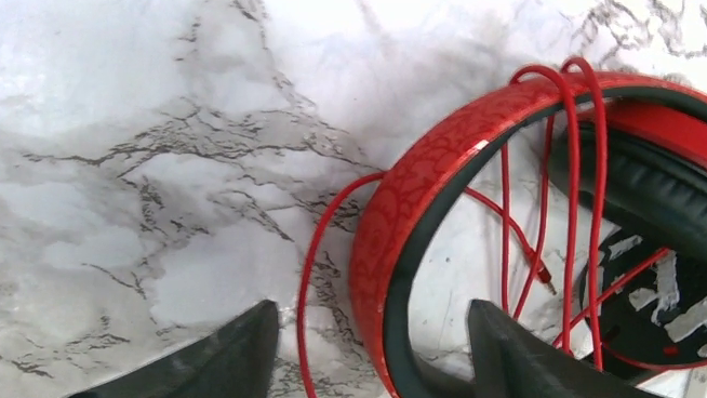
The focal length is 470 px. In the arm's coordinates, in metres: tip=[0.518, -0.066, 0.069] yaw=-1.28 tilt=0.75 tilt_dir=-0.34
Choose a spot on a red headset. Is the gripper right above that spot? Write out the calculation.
Red headset: at (676, 177)
Spot straight below the gripper: (322, 267)
Error right in the image: about 0.104 m
Error up in the image: about 0.039 m
Image right, in the arm's axes = (cos(yaw), sin(yaw)) = (cos(-1.28), sin(-1.28)) = (0.287, -0.958)
Image up, in the arm's axes = (-sin(yaw), cos(yaw)) = (0.958, 0.287)
Move = error right * image right + error up * image up = 0.104 * (0.287, -0.958) + 0.039 * (0.958, 0.287) = (0.067, -0.088) m
Target = tip + move = (0.518, -0.066) + (0.067, -0.088) = (0.585, -0.154) m
Length of the move = sqrt(0.067^2 + (-0.088)^2) = 0.111 m
Lined up (within 0.02 m)? 0.111 >= 0.02, so no
